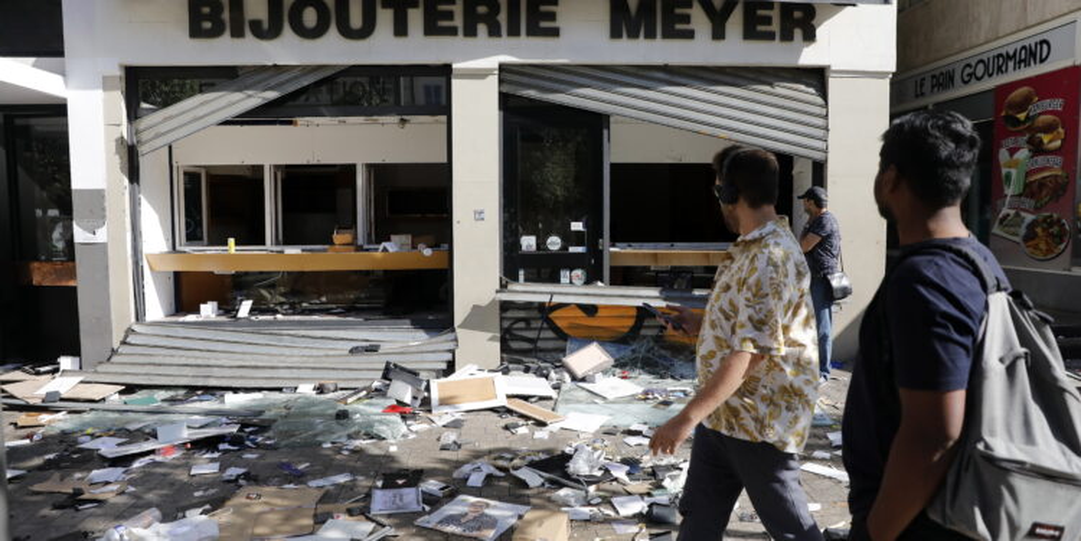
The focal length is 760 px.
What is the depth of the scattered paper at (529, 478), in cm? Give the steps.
Opposite edges: (509, 472), (544, 483)
Actual size ≈ 24.7 cm
Apparent size = √((544 - 509)² + (483 - 472)²) = 37 px
Distance = focal length · actual size / apparent size = 760 · 24.7 / 37 = 507.4 cm
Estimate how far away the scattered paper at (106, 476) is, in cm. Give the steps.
Opposite edges: (86, 476), (125, 474)
Actual size ≈ 27.3 cm
Apparent size = √((125 - 86)² + (476 - 474)²) = 39 px
Distance = focal length · actual size / apparent size = 760 · 27.3 / 39 = 532.0 cm
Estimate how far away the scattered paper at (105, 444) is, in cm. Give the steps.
Opposite edges: (81, 447), (124, 438)
Actual size ≈ 34.9 cm
Apparent size = √((124 - 81)² + (447 - 438)²) = 44 px
Distance = focal length · actual size / apparent size = 760 · 34.9 / 44 = 602.8 cm
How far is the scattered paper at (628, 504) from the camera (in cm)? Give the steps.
Opposite edges: (611, 506), (647, 503)
Actual size ≈ 22.2 cm
Apparent size = √((647 - 611)² + (506 - 503)²) = 36 px
Distance = focal length · actual size / apparent size = 760 · 22.2 / 36 = 468.7 cm
